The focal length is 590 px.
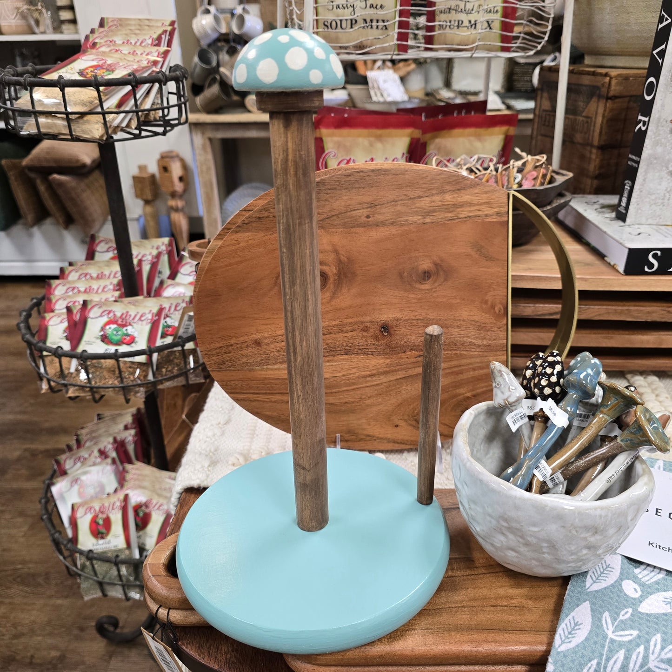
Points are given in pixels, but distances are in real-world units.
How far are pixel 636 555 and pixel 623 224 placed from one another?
49cm

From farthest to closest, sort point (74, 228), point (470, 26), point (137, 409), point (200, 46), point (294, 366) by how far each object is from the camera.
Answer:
point (74, 228)
point (200, 46)
point (137, 409)
point (470, 26)
point (294, 366)

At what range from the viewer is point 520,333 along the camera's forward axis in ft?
2.34

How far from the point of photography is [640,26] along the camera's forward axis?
2.92 feet

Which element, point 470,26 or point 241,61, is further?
point 470,26

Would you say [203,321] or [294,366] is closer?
[294,366]

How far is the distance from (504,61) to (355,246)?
1643 mm

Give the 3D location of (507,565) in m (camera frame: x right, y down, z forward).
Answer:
(0.13, 0.17, 0.43)

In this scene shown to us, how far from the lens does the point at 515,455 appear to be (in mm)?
499

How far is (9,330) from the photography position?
6.77 ft

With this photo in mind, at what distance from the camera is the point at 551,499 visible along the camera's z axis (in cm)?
36

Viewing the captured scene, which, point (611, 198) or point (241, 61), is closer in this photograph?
point (241, 61)

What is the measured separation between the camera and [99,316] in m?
0.82

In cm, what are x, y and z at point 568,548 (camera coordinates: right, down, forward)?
(15, 14, 38)

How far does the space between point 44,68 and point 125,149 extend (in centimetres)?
131

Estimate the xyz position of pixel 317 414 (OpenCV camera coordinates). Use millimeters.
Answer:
(-13, 54, 400)

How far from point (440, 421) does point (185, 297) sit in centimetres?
45

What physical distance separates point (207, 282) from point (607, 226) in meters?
0.55

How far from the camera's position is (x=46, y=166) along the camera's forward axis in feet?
7.00

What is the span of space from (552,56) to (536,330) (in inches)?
32.7

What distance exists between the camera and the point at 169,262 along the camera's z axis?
1.04 m

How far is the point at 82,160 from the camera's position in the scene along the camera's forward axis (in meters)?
2.13

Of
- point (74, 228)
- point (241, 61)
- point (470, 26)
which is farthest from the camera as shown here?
point (74, 228)
